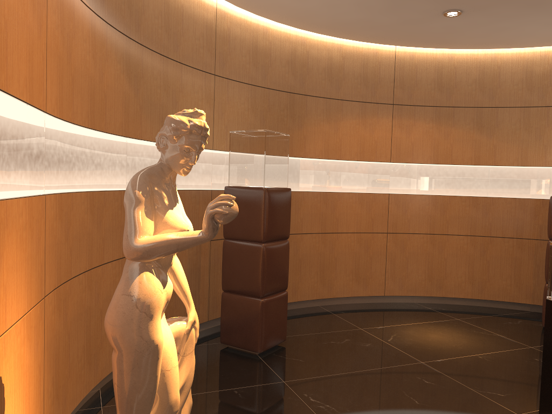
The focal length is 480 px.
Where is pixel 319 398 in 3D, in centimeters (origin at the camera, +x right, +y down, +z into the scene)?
(31, 138, 346)

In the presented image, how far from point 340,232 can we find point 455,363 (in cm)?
225

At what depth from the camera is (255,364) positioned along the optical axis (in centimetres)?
406

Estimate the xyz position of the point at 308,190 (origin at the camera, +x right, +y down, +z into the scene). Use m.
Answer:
(0.40, -0.21, 5.82)

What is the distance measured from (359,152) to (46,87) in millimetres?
4330

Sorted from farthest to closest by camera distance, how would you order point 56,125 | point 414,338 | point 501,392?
point 414,338
point 501,392
point 56,125

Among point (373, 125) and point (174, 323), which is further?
point (373, 125)

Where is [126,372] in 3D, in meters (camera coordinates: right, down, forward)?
(-0.55, 0.61, 1.76)

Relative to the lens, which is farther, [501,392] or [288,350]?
[288,350]

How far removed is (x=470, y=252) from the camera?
6.26 m

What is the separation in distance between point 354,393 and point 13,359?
243cm

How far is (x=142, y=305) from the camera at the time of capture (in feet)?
5.76

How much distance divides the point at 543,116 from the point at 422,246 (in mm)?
2194

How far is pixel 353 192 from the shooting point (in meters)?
6.10

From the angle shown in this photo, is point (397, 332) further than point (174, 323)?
Yes

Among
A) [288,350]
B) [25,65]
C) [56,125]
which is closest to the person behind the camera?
[25,65]

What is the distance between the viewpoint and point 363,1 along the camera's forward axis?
461 centimetres

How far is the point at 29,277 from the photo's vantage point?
2.14 meters

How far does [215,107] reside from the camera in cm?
481

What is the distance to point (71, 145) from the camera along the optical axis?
280cm

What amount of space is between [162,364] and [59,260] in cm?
106

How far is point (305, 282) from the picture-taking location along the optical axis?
5.88m

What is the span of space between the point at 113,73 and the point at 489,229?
16.4 ft
